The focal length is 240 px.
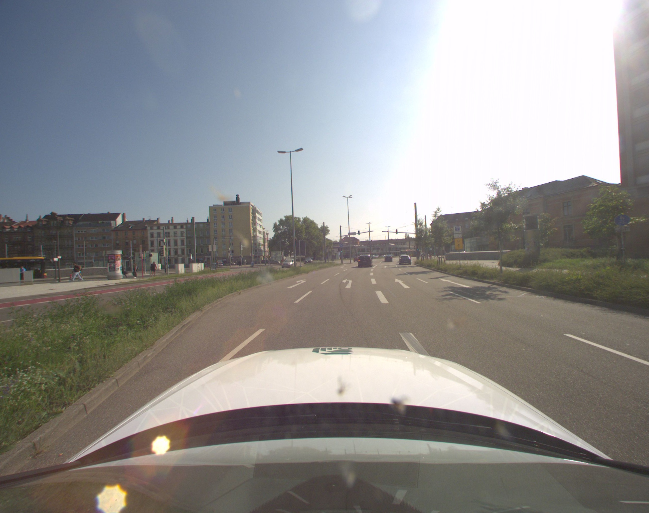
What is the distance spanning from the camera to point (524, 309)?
21.7 feet

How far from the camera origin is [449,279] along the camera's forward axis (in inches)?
604

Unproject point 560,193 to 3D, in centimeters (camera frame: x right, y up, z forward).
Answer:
(4106, 1082, 4312)

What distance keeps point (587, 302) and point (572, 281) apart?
132cm

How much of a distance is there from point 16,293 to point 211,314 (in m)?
18.3

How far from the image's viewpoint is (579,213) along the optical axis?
4088cm

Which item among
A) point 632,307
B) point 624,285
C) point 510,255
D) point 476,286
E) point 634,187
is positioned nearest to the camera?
point 632,307

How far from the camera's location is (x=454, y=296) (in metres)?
8.89

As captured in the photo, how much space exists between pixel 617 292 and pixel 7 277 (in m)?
35.8

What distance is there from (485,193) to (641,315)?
30.2 ft

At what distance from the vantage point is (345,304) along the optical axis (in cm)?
766

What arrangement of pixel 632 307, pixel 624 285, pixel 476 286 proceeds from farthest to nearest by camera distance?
pixel 476 286, pixel 624 285, pixel 632 307

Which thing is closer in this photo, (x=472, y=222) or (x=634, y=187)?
(x=472, y=222)

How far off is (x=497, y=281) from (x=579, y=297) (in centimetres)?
497

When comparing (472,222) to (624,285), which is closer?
(624,285)

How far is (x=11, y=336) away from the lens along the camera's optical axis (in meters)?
3.98

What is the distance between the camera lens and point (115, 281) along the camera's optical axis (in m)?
21.5

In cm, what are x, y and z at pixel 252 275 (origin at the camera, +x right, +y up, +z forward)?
(-437, -113, 1383)

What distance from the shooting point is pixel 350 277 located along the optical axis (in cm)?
1751

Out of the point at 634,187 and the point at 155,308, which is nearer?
the point at 155,308

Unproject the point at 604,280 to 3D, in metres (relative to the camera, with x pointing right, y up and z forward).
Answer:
(8.08, -0.75, 7.14)

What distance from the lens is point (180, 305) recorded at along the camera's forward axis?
263 inches

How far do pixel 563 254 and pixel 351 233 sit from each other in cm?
2890
